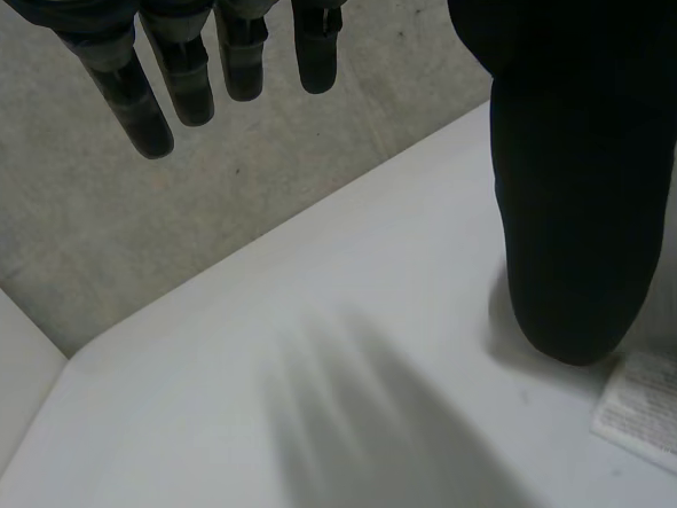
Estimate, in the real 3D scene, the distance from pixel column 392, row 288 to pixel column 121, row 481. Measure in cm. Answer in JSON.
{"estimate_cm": 25.2}

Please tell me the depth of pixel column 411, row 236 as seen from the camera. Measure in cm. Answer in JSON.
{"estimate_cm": 43.1}

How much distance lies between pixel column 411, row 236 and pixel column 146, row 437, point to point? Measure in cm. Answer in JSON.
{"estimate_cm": 29.0}

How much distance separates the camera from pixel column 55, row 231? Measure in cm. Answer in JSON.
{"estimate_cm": 60.9}

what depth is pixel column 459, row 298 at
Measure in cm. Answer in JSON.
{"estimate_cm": 31.5}

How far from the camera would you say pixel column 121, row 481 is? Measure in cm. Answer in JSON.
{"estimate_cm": 32.5}

